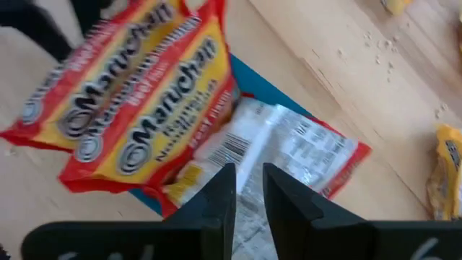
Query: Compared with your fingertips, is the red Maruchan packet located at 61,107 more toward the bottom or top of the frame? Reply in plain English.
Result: The red Maruchan packet located at 61,107 is nearer the top of the frame than the fingertips.
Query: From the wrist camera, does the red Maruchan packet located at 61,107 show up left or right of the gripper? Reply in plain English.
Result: Left!
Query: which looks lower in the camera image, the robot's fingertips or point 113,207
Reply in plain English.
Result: In the camera image, point 113,207 appears lower than the robot's fingertips.
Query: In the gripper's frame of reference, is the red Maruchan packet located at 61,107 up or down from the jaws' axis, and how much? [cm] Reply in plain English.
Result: Just 2.5 centimetres up.
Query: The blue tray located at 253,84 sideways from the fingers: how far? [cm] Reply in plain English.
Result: From here, 1.4 centimetres to the right.
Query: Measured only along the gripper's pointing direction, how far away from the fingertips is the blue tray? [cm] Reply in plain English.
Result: Roughly 15.3 centimetres ahead of the tips.
